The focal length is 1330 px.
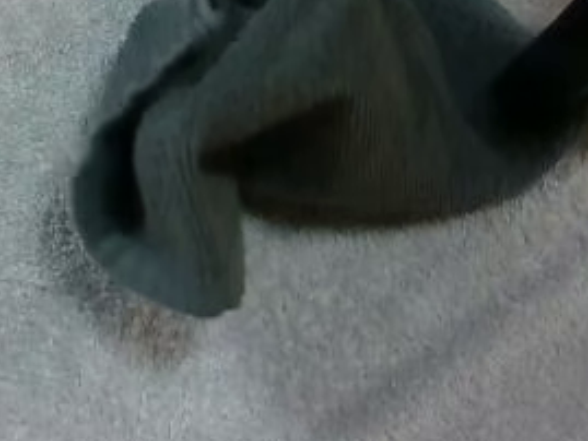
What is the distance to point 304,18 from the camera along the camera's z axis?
42.1 centimetres

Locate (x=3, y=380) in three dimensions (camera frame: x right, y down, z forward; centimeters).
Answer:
(-9.2, 5.1, 42.4)

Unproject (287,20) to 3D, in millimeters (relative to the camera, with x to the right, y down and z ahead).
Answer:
(-2, -64, 422)

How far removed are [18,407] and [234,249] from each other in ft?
0.278

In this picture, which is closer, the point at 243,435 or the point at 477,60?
the point at 243,435

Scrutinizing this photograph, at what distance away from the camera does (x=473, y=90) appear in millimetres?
473

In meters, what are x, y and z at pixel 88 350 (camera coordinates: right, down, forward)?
(-0.066, 0.042, 0.433)

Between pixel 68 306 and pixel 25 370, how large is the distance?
26mm

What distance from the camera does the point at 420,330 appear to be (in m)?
0.454

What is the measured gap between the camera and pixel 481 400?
44.5 centimetres

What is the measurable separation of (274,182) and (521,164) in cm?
9.3

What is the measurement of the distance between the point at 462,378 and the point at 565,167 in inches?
3.82

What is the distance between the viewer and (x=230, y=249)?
17.15 inches

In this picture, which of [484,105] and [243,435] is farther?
[484,105]

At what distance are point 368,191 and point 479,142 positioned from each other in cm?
4.4

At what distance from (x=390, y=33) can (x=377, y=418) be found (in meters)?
0.126

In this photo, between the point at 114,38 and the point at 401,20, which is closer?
the point at 401,20

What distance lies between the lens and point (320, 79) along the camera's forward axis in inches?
16.58

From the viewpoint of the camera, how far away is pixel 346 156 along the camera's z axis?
0.448 metres

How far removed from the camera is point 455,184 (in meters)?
0.471

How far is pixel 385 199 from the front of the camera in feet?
1.532
